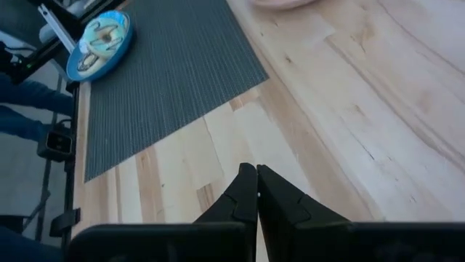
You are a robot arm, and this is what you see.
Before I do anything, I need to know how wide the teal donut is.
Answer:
0.083m or so.
